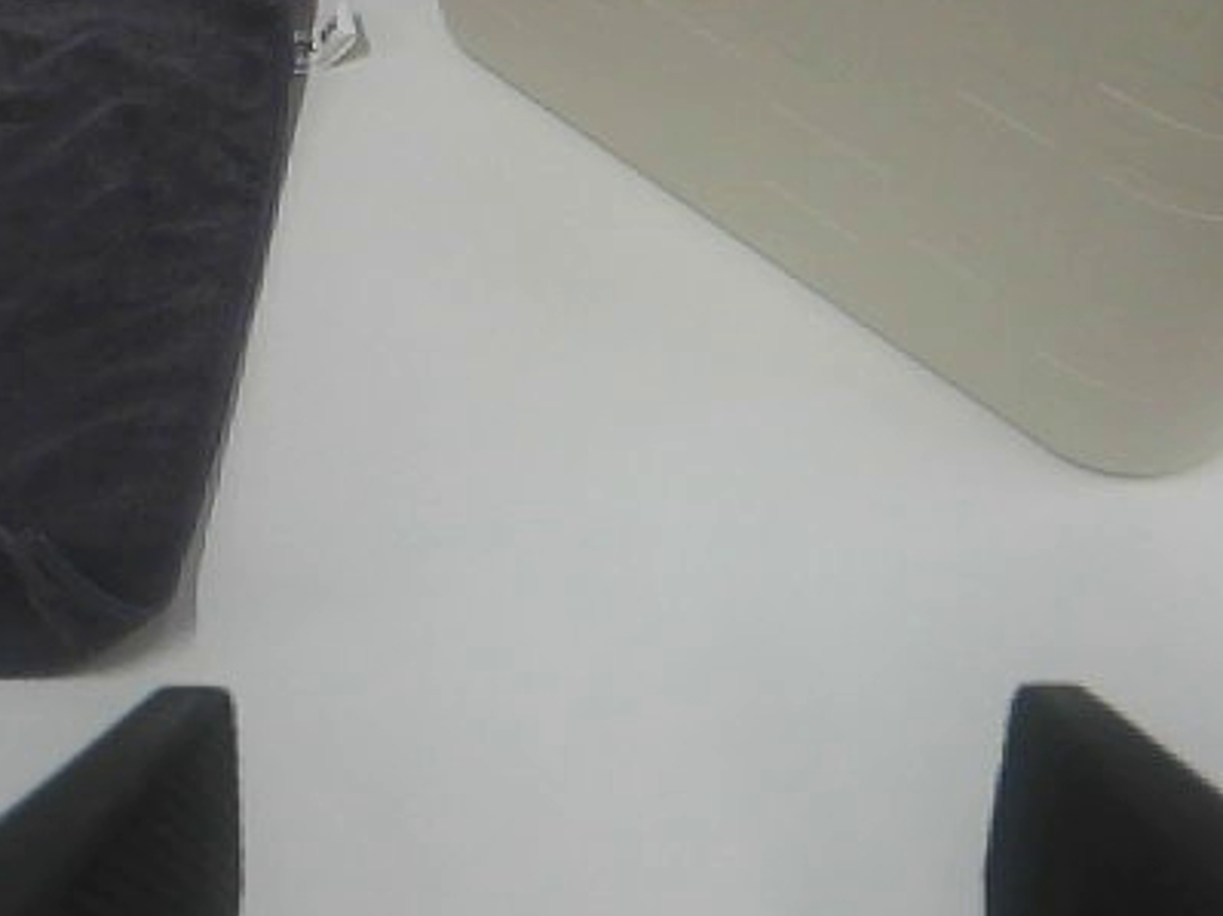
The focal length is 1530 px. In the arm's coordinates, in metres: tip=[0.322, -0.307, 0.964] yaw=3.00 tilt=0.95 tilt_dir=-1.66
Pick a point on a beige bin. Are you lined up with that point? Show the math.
Beige bin: pixel (1086, 38)
Spot straight below the gripper: below the image
Offset right in the image ≈ 0.096 m
Offset up in the image ≈ 0.201 m
Image right, in the arm's axes = (cos(yaw), sin(yaw)) = (cos(3.00), sin(3.00)) = (-0.990, 0.141)
Image up, in the arm's axes = (-sin(yaw), cos(yaw)) = (-0.141, -0.990)
Move = offset right × image right + offset up × image up = 0.096 × (-0.990, 0.141) + 0.201 × (-0.141, -0.990) = (-0.123, -0.185) m
New position = tip + move = (0.322, -0.307) + (-0.123, -0.185) = (0.199, -0.492) m
Distance to move = √((-0.123)² + (-0.185)²) = 0.222 m
Lined up (within 0.02 m)? 0.222 ≥ 0.02, so no
